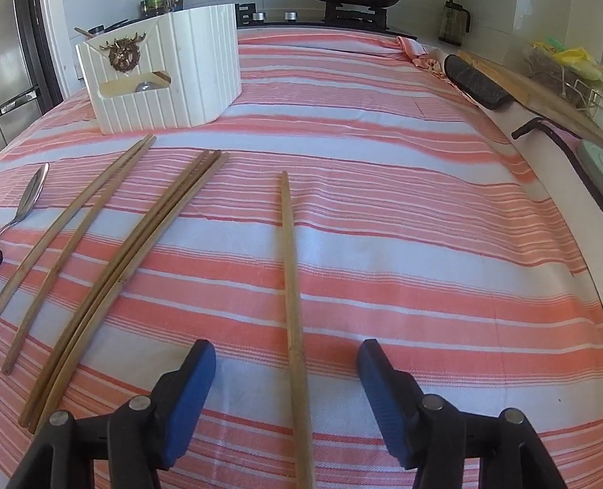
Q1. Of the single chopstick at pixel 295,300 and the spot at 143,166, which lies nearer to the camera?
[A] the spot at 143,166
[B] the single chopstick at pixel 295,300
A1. B

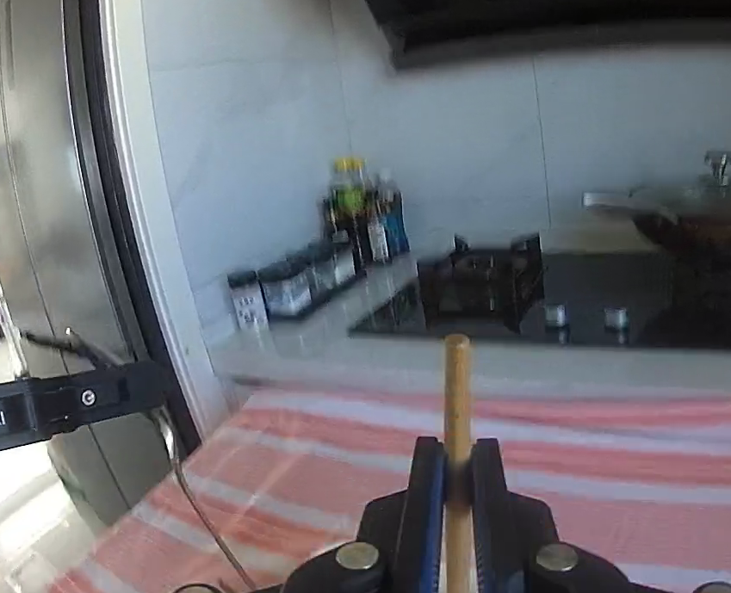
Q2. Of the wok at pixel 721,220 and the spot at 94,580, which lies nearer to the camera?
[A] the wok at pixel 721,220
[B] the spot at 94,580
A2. B

